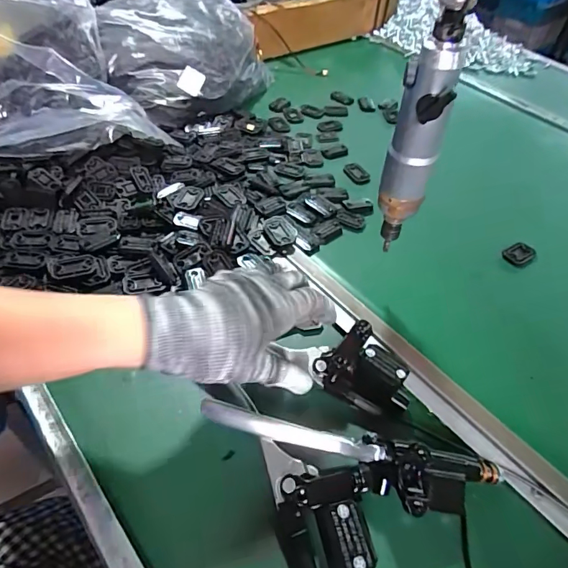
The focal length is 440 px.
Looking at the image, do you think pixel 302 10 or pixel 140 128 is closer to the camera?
pixel 140 128

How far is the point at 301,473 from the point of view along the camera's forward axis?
1.078ft

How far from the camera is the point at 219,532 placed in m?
0.32

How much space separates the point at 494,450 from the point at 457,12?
329 millimetres

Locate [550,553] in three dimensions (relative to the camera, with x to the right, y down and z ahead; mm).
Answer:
(200, 202, 329)

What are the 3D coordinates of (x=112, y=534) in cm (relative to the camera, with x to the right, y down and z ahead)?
(-11.9, 17.4, 30.4)

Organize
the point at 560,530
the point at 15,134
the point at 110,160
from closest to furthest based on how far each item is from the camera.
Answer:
the point at 560,530, the point at 15,134, the point at 110,160

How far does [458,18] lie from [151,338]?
28.0cm

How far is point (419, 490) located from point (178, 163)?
18.57 inches

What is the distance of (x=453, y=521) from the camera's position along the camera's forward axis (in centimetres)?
32.9

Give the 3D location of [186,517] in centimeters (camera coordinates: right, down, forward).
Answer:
(-7.1, 17.1, 32.0)

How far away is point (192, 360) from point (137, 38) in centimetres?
54.0

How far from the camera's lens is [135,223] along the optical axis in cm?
50.5

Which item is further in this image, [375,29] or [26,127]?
[375,29]

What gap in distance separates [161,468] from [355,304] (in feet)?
0.79

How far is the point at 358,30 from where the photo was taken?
3.164 feet

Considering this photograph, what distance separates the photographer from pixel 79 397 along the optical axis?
364 millimetres

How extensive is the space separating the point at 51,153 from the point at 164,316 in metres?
0.36

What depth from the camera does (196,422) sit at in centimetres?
36.3

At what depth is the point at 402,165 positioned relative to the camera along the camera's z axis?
352mm

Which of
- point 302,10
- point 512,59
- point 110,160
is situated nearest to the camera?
point 110,160

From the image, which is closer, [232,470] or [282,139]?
[232,470]

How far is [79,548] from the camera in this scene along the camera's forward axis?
39.4cm
